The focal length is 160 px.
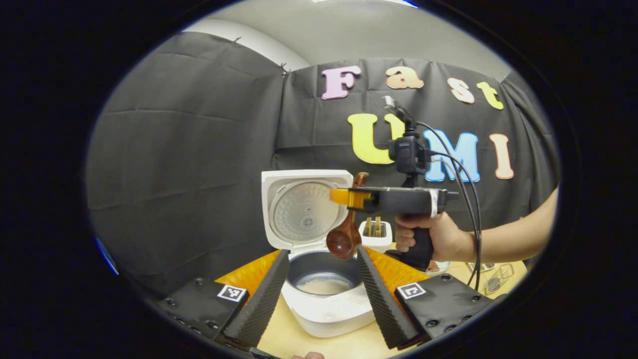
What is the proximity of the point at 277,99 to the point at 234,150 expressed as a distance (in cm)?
57.3

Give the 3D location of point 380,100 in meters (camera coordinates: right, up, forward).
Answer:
(0.355, 0.552, 0.794)

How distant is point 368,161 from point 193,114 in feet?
3.239

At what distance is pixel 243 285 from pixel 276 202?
0.304m

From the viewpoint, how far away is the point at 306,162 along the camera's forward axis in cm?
96.6

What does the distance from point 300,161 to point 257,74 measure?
0.813 meters

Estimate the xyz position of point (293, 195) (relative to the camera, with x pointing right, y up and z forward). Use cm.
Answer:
(-6.8, -3.8, 38.6)

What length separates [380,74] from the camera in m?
0.771

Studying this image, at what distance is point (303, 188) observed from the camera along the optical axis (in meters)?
0.392

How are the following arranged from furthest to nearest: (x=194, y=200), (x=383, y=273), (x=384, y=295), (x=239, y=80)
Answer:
(x=239, y=80) → (x=194, y=200) → (x=383, y=273) → (x=384, y=295)

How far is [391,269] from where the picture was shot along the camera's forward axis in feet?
0.306

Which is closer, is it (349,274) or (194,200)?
(349,274)

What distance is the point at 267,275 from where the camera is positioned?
9.1 cm

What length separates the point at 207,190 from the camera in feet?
2.188

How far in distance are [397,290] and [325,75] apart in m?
1.281

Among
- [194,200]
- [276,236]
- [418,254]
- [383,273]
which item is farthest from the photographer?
[194,200]

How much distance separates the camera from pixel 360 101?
839mm

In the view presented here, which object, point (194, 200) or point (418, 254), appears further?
point (194, 200)

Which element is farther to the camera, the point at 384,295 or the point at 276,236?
the point at 276,236

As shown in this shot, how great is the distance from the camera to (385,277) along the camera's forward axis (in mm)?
84

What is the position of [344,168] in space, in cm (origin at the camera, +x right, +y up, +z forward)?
(13.4, 8.5, 89.1)

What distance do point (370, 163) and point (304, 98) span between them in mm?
692

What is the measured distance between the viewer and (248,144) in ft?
2.866
